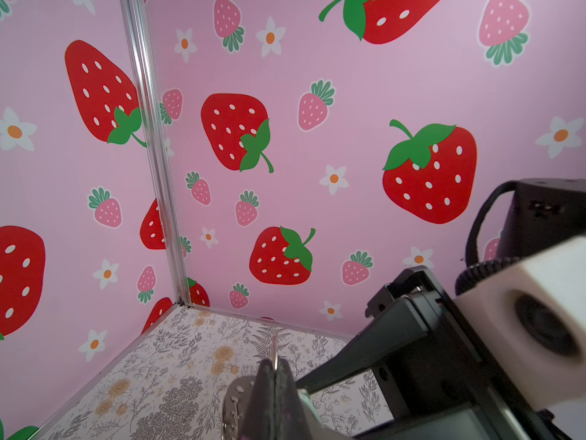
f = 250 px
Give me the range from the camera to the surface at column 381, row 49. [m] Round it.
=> Somewhere near 0.48 m.
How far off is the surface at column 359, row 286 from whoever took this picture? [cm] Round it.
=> Roughly 63 cm from the viewpoint.
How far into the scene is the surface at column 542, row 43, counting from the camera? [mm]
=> Maybe 431 mm.
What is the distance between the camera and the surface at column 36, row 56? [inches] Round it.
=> Roughly 16 in.
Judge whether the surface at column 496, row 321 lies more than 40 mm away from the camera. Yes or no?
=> Yes.
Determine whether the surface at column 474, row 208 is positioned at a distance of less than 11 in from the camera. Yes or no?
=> No.
